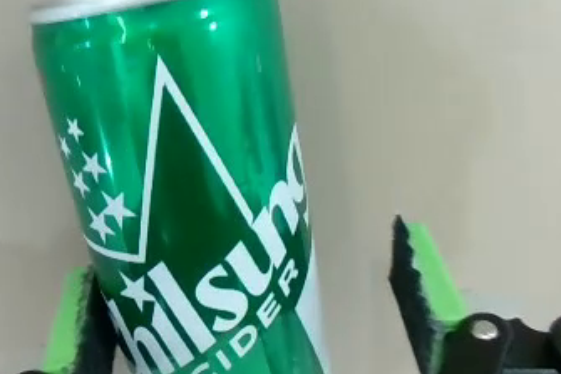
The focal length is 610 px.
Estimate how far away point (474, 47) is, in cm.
16.0
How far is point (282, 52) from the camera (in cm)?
11.6
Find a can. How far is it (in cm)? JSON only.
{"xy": [164, 76], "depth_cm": 10.7}
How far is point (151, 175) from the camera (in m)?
0.112
